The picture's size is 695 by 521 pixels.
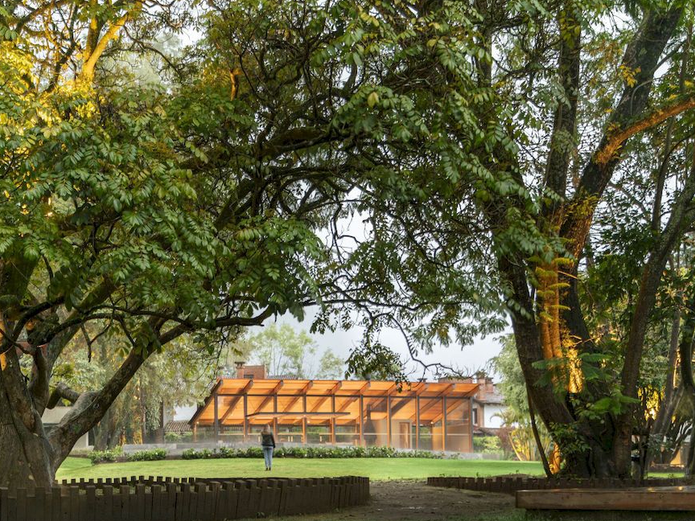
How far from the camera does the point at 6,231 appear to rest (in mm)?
8247

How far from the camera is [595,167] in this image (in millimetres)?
15736

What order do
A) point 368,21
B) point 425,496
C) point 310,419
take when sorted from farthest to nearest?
point 310,419
point 425,496
point 368,21

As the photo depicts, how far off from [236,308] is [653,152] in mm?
9607

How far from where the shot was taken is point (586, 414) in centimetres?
1466

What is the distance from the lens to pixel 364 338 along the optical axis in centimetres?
1377

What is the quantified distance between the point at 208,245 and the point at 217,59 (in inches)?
130

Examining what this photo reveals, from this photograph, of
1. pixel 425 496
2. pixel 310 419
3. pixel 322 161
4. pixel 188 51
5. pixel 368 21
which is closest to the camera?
pixel 368 21

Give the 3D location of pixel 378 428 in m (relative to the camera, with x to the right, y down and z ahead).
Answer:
(1.45, 7.84, 40.39)

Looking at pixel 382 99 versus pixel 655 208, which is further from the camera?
pixel 655 208

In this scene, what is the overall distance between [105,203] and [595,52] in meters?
9.39

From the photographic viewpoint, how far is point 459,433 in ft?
137

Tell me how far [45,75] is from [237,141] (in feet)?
12.9

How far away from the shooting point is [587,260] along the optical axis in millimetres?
18657

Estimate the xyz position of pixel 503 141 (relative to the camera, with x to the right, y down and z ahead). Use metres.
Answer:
(1.77, -1.35, 9.82)

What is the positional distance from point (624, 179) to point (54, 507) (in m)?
12.8

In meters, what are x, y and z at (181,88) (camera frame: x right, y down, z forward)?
(-2.41, -2.50, 12.46)

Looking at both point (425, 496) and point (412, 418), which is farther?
point (412, 418)

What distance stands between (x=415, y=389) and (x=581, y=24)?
2830cm

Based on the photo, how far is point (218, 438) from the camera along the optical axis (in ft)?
123

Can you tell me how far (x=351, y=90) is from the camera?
10.6 meters

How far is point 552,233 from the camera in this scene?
40.5 feet

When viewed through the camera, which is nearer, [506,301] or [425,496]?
[506,301]
